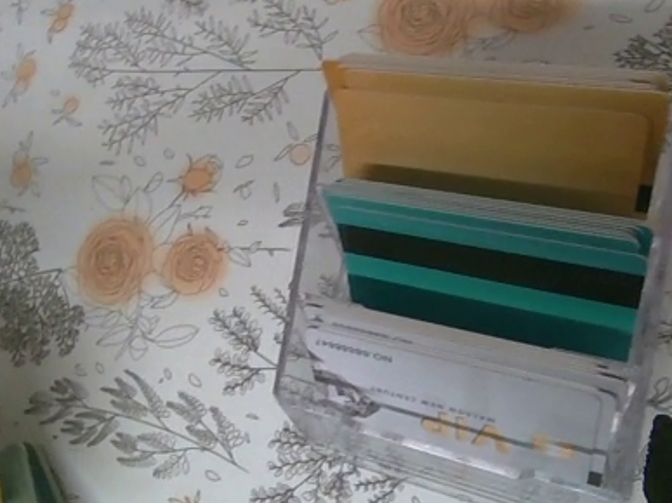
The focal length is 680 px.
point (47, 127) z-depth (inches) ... 13.1
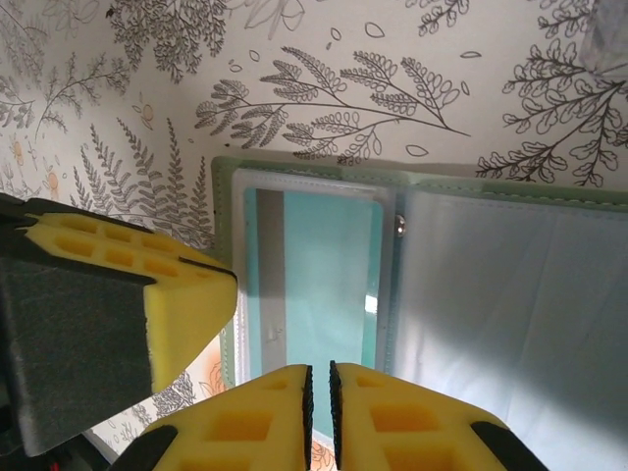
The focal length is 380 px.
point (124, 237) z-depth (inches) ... 5.1
